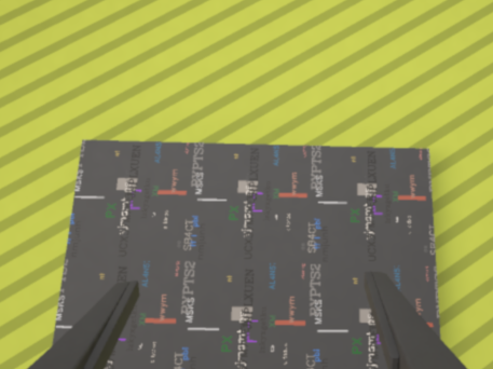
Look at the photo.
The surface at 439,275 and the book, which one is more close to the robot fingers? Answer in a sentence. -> That would be the book.
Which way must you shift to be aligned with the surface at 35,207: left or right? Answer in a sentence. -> It's left for the surface at 35,207.
